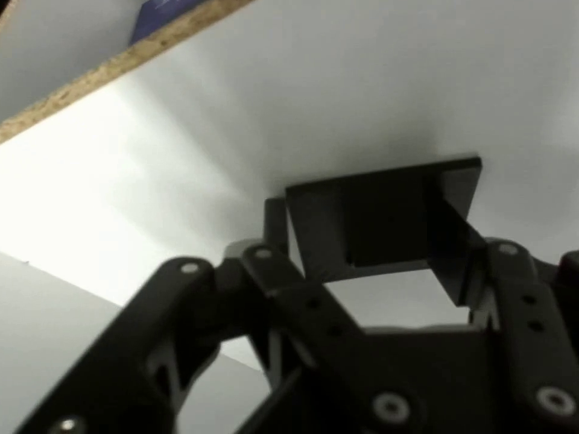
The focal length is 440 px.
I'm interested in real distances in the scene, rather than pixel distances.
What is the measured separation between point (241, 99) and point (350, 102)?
3.1 cm

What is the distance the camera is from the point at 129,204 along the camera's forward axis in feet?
0.53

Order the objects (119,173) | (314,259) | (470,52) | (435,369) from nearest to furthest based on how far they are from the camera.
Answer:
(435,369) < (470,52) < (119,173) < (314,259)

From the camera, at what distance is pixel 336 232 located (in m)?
0.17

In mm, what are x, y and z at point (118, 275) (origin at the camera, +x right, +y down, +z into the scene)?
(-78, 26, 202)

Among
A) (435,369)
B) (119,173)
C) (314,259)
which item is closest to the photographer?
(435,369)

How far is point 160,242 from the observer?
0.18 m

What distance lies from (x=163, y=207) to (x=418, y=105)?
0.314ft

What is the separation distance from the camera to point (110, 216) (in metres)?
0.17

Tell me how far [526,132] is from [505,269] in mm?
51

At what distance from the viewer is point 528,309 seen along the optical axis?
0.309 ft

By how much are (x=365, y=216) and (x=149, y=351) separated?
0.10 m

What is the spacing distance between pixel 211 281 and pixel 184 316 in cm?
1.3

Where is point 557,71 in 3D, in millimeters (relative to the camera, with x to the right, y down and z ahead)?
(74, -40, 120)

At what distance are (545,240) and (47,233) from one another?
209mm

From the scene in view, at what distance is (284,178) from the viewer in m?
0.15

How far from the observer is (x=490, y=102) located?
128 mm

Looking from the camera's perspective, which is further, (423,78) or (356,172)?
(356,172)

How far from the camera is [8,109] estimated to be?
0.20 meters

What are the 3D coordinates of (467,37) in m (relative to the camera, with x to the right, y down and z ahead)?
(0.045, -0.046, 0.111)

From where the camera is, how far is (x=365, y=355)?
0.08 m

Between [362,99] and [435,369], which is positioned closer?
[435,369]

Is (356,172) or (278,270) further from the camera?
(356,172)
